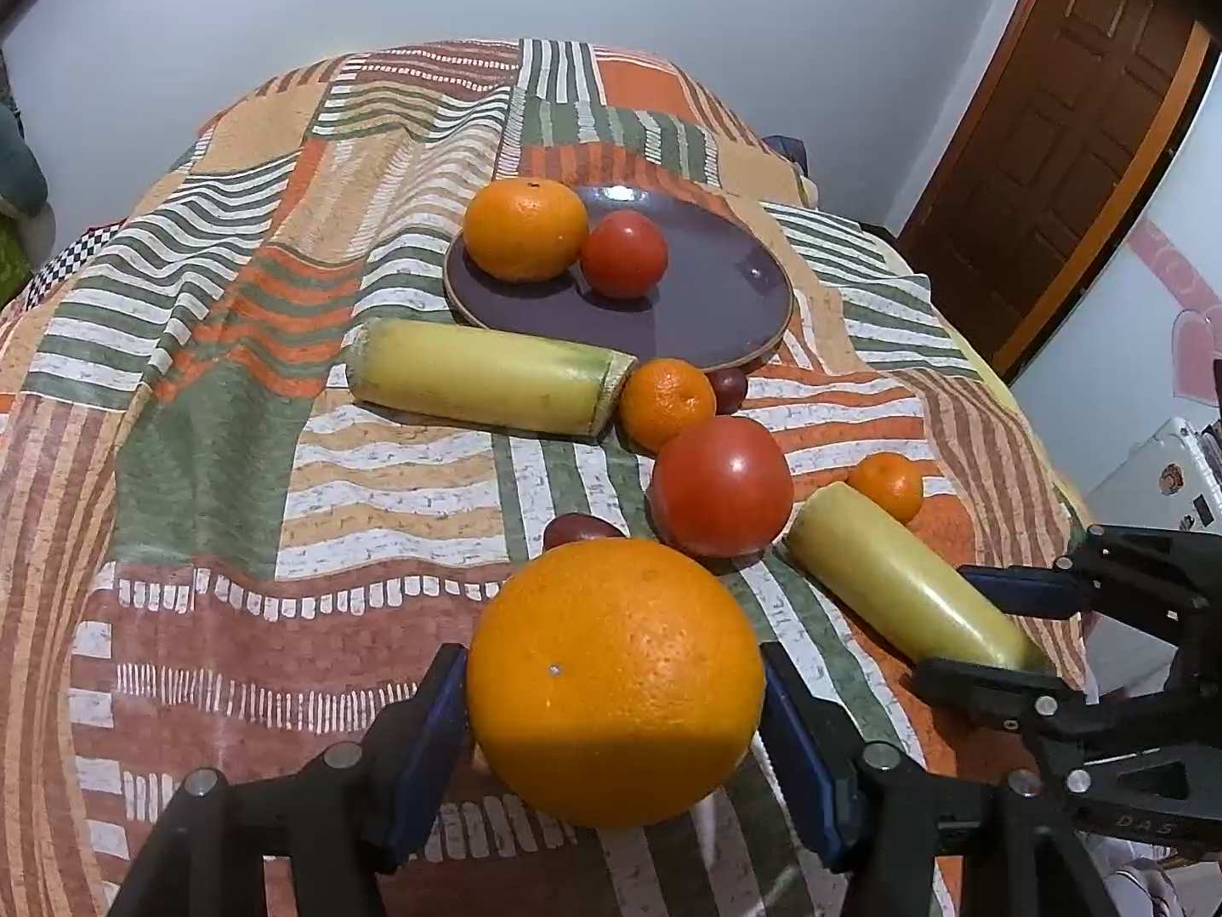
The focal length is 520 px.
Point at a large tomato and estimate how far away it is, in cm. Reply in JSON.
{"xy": [720, 486], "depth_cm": 15.8}
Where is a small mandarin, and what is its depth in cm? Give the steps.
Location: (666, 404)
Opposite edges: (622, 427), (702, 373)
Apparent size = √((702 - 622)² + (427 - 373)²) = 97 px
Physical size ≈ 3.7 cm
Distance from the camera = focal length · physical size / apparent size = 520 · 3.7 / 97 = 19.8 cm
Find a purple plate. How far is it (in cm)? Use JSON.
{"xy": [696, 310], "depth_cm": 26.9}
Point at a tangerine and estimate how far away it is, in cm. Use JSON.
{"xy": [525, 228], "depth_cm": 22.7}
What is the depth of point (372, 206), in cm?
29.4
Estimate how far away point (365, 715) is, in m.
0.128
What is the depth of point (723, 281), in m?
0.284
